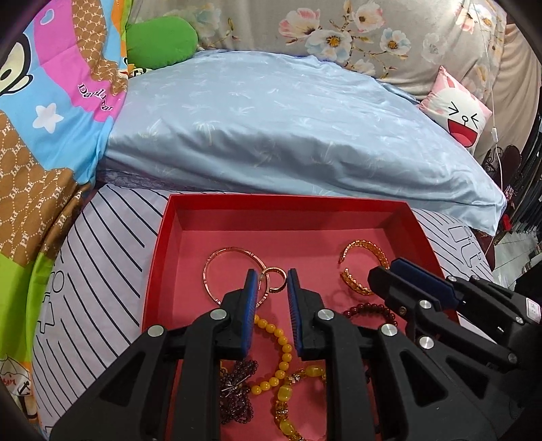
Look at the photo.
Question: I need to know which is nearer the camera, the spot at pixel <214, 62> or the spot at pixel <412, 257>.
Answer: the spot at pixel <412, 257>

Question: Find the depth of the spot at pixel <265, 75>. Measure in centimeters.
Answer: about 49.1cm

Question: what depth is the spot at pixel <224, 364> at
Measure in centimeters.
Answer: about 12.1cm

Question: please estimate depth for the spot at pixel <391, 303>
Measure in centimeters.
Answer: about 9.5cm

